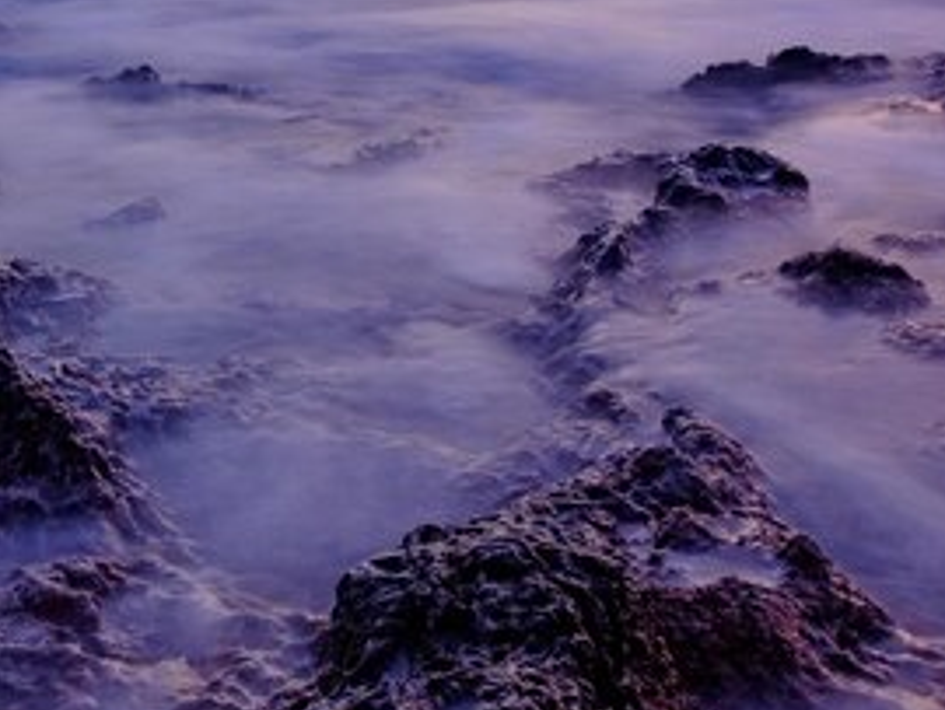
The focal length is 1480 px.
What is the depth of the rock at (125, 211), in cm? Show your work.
Edge pixels: (95, 223), (163, 206)
Physical span: about 31.0 cm
Span in pixels = sqrt((163 - 95)^2 + (223 - 206)^2) = 70 px
Distance = focal length * physical span / span in pixels = 1480 * 31.0 / 70 = 655.4 cm
